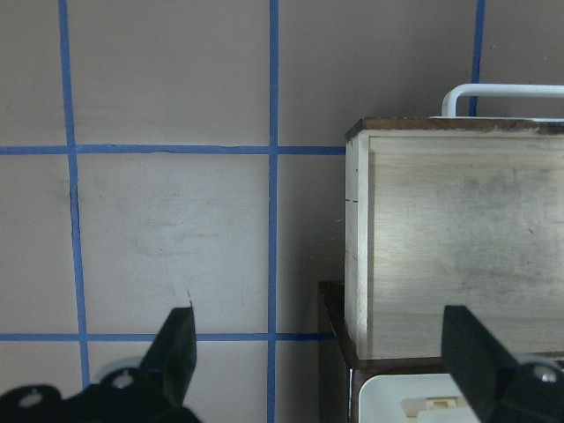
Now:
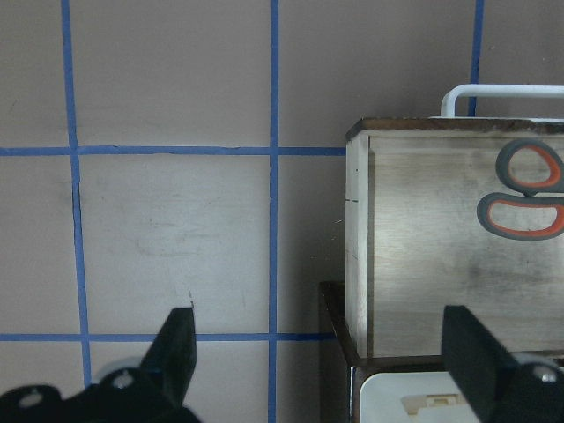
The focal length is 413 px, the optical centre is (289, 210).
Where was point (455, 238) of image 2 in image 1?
[455, 238]
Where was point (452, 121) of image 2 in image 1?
[453, 121]
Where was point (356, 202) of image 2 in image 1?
[356, 202]
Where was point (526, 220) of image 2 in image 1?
[527, 221]
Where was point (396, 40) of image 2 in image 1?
[396, 38]
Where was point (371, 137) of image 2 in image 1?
[371, 136]
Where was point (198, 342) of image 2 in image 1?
[198, 342]
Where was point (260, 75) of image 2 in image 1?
[259, 73]
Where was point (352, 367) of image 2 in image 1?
[351, 369]
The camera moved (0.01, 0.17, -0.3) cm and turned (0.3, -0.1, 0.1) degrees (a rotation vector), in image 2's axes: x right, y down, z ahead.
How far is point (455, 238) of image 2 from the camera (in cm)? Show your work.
In image 1: (455, 238)
Lens distortion: small
Without the rotation = (455, 238) rotated by (-0.3, 0.1, -0.1) degrees = (456, 240)
Disparity in y = 240 - 238 = 2 px, too small to triangulate
Depth ≈ 39.4 cm
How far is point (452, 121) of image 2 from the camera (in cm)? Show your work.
In image 1: (453, 121)
Lens distortion: small
Without the rotation = (453, 121) rotated by (-0.3, 0.1, -0.1) degrees = (453, 123)
Disparity in y = 123 - 121 = 2 px, too small to triangulate
Depth ≈ 32.5 cm
